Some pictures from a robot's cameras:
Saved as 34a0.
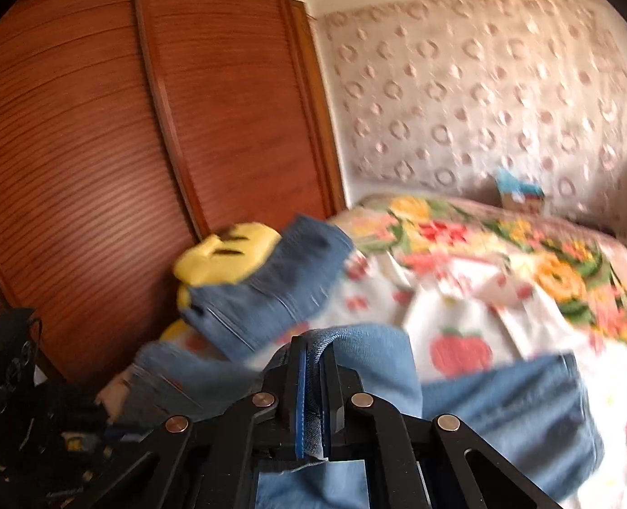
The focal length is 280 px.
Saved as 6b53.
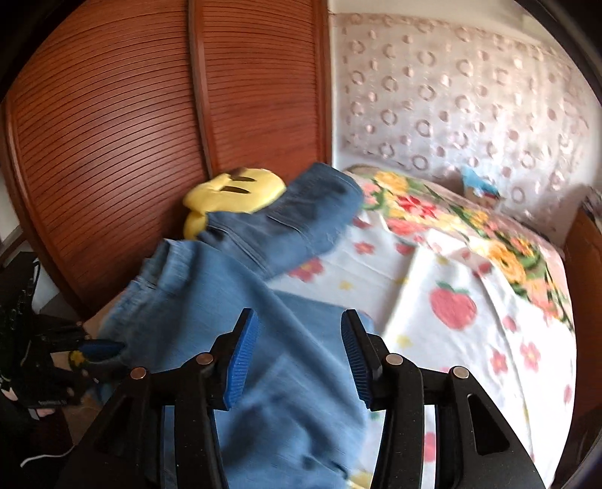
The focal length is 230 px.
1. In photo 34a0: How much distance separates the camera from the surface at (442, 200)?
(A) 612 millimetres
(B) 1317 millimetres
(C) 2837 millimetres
B
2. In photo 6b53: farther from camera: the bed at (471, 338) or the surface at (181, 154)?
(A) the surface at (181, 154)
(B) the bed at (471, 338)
A
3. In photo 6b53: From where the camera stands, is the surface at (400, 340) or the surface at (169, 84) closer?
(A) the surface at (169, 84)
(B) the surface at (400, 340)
B
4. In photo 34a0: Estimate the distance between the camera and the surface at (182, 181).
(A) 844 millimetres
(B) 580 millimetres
A
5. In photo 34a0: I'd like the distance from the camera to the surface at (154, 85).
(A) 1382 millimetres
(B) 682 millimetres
B
